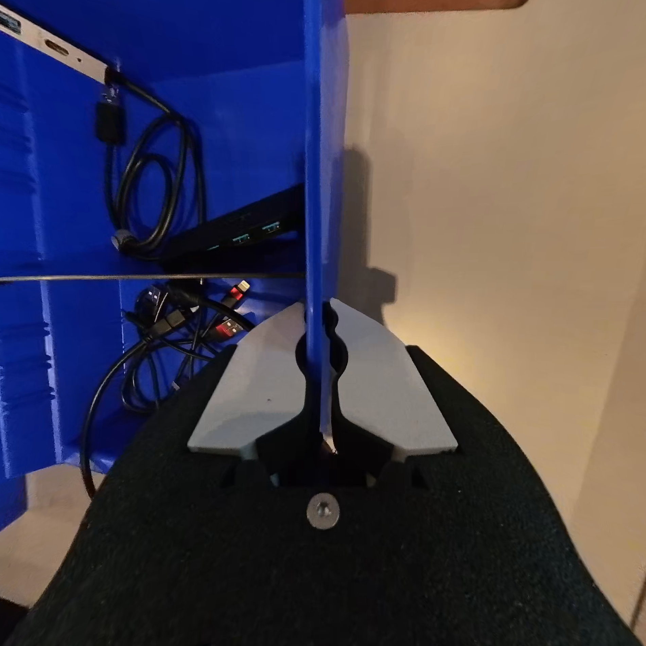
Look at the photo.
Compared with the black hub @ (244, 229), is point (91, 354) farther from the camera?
Yes.
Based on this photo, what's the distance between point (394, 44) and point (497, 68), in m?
0.068
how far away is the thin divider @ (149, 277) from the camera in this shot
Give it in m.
0.153
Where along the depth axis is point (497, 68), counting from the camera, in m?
0.173
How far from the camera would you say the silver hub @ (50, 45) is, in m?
0.161
